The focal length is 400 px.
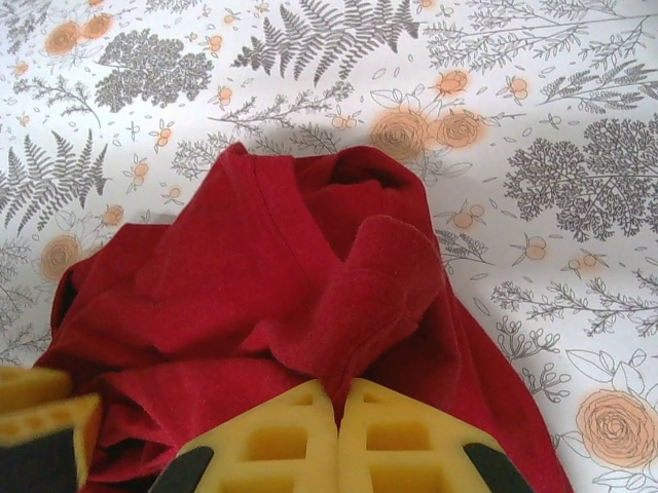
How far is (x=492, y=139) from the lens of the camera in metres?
0.272

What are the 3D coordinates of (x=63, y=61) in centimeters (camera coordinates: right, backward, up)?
(-26.7, -39.4, 18.4)

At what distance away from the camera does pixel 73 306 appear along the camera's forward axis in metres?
0.269

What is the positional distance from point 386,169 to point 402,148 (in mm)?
31

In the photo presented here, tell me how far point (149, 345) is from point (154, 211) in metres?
0.128

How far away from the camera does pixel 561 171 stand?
10.09 inches

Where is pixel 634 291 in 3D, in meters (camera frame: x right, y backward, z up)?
(0.175, -0.229, -0.026)

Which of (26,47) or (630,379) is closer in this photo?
(630,379)

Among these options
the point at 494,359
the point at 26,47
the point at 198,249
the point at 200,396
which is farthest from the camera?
the point at 26,47

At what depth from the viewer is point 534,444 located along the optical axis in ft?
0.644

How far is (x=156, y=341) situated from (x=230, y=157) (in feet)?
0.386

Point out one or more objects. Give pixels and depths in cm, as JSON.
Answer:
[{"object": "t-shirt", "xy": [236, 267], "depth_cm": 22.8}]

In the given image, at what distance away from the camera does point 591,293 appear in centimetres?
23.4

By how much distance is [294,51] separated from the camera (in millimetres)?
331

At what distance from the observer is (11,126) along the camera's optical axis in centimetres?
38.6

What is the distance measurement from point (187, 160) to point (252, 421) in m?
0.293

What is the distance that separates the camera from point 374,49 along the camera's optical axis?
1.029ft

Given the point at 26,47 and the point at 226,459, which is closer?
the point at 226,459
